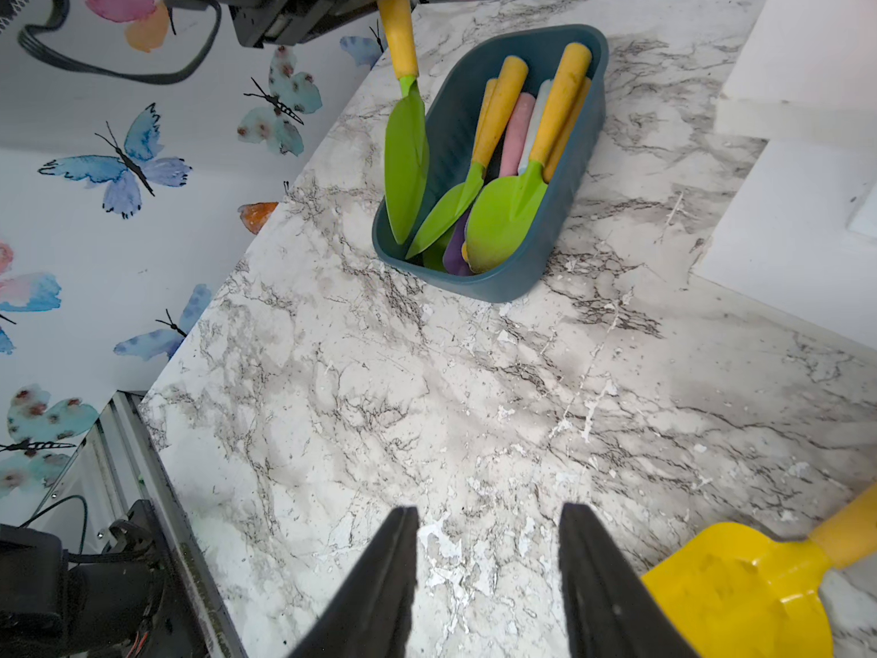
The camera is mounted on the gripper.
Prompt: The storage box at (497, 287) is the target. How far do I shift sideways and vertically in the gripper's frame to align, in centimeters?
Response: Right 1.3 centimeters, down 2.6 centimeters

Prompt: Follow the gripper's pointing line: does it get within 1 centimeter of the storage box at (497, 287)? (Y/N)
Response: N

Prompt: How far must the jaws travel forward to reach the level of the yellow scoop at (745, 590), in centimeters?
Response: 6.0 centimeters

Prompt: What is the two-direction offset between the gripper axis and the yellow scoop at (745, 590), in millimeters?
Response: Right 142 millimeters, down 128 millimeters

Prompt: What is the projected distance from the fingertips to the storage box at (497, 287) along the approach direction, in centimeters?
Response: 20.5 centimeters

